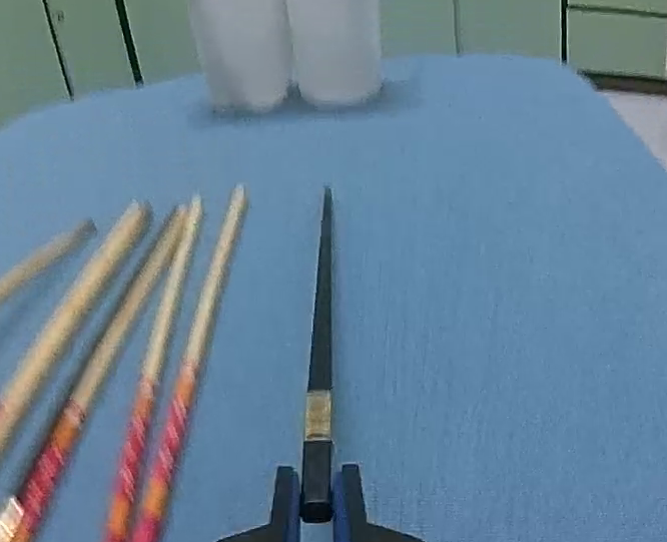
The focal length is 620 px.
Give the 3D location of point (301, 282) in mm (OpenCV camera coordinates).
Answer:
(-14, 5, 270)

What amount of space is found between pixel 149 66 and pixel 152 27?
0.176 m

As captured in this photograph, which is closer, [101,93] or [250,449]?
[250,449]

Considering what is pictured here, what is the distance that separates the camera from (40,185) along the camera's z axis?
0.413 metres

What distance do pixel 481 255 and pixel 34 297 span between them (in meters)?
0.220

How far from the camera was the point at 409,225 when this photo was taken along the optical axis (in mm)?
300

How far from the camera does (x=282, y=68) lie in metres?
0.470

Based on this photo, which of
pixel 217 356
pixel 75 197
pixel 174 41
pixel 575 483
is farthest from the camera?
pixel 174 41

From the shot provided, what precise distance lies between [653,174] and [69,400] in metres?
0.328

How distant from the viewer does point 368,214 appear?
313 millimetres

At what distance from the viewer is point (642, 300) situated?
0.771 ft

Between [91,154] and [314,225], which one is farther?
[91,154]

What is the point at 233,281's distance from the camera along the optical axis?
27.6 cm

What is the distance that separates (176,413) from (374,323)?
3.30 inches

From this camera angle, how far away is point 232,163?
1.271 ft

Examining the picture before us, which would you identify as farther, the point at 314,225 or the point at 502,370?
the point at 314,225

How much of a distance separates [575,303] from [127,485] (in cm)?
18.3

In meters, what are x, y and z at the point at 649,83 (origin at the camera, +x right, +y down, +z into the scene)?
(1.096, -0.671, 1.875)

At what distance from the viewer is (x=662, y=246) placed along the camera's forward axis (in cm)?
26.5

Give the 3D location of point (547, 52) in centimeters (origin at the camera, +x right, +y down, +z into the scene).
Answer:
(73.2, -75.9, 193.6)

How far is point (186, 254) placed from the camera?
29.4 centimetres

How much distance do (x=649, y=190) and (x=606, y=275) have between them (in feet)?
0.316

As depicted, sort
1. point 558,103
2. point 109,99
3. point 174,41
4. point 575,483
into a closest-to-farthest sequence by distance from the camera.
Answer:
point 575,483 < point 558,103 < point 109,99 < point 174,41
